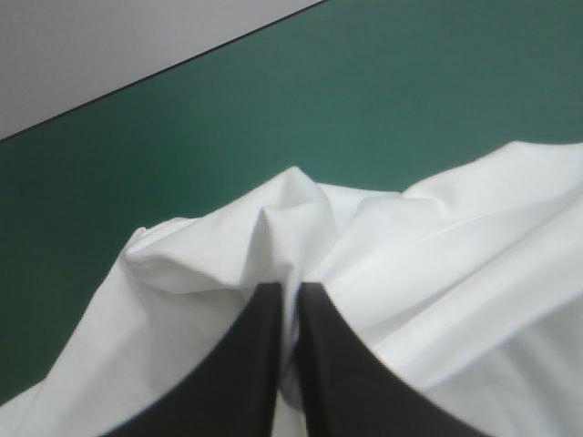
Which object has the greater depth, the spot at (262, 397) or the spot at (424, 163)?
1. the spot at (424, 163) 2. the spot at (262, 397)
1
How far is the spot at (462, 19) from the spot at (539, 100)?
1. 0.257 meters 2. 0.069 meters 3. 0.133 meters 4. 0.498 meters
2
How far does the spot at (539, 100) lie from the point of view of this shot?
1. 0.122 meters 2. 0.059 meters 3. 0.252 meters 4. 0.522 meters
3
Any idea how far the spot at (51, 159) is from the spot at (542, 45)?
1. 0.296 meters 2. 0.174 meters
1
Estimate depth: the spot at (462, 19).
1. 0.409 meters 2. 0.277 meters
2
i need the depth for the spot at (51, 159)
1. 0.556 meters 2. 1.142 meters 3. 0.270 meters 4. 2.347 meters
3
